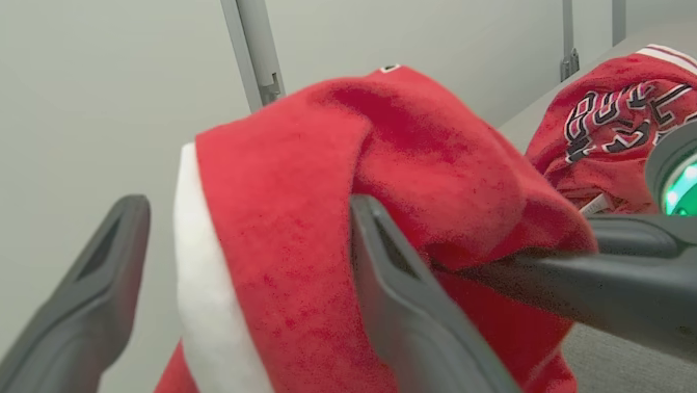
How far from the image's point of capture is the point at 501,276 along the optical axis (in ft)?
0.481

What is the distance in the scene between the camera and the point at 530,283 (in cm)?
14.6

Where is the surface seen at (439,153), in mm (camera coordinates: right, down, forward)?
(22, -11, 130)

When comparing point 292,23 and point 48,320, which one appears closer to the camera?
point 48,320

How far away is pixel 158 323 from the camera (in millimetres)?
699

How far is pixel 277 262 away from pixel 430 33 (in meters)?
1.037

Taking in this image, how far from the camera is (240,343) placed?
10.2cm

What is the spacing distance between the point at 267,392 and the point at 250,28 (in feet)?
2.330

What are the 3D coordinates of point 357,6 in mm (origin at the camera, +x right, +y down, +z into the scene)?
(17, -335, 893)

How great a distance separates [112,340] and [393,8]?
967mm

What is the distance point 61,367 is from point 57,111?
57.1 centimetres

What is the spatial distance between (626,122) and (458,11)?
2.325ft

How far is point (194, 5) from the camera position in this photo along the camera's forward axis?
0.654 metres

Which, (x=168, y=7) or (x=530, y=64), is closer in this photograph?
(x=168, y=7)

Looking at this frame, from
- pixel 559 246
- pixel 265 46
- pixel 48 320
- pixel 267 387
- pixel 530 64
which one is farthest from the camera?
pixel 530 64

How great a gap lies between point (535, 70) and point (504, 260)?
143.4 cm

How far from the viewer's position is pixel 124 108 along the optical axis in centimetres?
60.3

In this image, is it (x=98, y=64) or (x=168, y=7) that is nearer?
(x=98, y=64)

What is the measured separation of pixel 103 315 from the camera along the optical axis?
0.079 m

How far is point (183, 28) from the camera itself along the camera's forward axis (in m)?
0.647

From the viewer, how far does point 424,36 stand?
3.461ft

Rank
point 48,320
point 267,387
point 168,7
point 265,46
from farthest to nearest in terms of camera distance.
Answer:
point 265,46 → point 168,7 → point 267,387 → point 48,320

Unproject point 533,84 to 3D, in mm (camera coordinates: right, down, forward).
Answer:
(496, -306, 1461)
